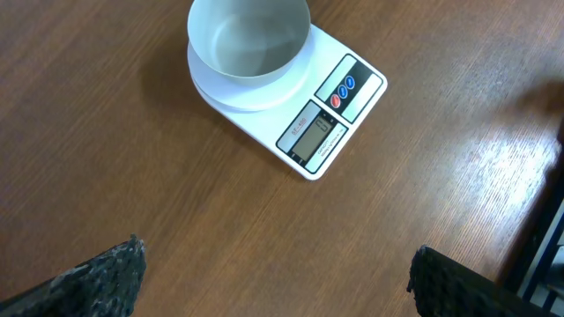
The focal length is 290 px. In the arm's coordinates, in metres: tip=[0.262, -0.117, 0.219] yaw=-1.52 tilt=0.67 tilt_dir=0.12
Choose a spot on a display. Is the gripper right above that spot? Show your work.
Display: pixel (315, 133)
Where the gripper would land: (292, 232)
Error right in the image ≈ 0.028 m
Error up in the image ≈ 0.110 m
Image right, in the arm's axes = (cos(yaw), sin(yaw)) = (cos(-1.52), sin(-1.52)) = (0.051, -0.999)
Image up, in the arm's axes = (-sin(yaw), cos(yaw)) = (0.999, 0.051)
Move = error right × image right + error up × image up = 0.028 × (0.051, -0.999) + 0.110 × (0.999, 0.051) = (0.111, -0.022) m
Goal = tip + move = (0.262, -0.117) + (0.111, -0.022) = (0.373, -0.139) m
Distance to move = √(0.111² + (-0.022)²) = 0.113 m
Lined up (within 0.02 m)? 0.113 ≥ 0.02, so no
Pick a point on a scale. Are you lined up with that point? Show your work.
Scale: pixel (300, 114)
Where the gripper would land: (292, 232)
Error right in the image ≈ 0.011 m
Error up in the image ≈ 0.132 m
Image right, in the arm's axes = (cos(yaw), sin(yaw)) = (cos(-1.52), sin(-1.52)) = (0.051, -0.999)
Image up, in the arm's axes = (-sin(yaw), cos(yaw)) = (0.999, 0.051)
Move = error right × image right + error up × image up = 0.011 × (0.051, -0.999) + 0.132 × (0.999, 0.051) = (0.132, -0.004) m
Goal = tip + move = (0.262, -0.117) + (0.132, -0.004) = (0.394, -0.121) m
Distance to move = √(0.132² + (-0.004)²) = 0.132 m
Lined up (within 0.02 m)? 0.132 ≥ 0.02, so no
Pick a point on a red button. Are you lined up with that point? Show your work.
Red button: pixel (336, 100)
Where the gripper would land: (292, 232)
Error right in the image ≈ 0.051 m
Error up in the image ≈ 0.149 m
Image right, in the arm's axes = (cos(yaw), sin(yaw)) = (cos(-1.52), sin(-1.52)) = (0.051, -0.999)
Image up, in the arm's axes = (-sin(yaw), cos(yaw)) = (0.999, 0.051)
Move = error right × image right + error up × image up = 0.051 × (0.051, -0.999) + 0.149 × (0.999, 0.051) = (0.151, -0.043) m
Goal = tip + move = (0.262, -0.117) + (0.151, -0.043) = (0.413, -0.160) m
Distance to move = √(0.151² + (-0.043)²) = 0.157 m
Lined up (within 0.02 m)? 0.157 ≥ 0.02, so no
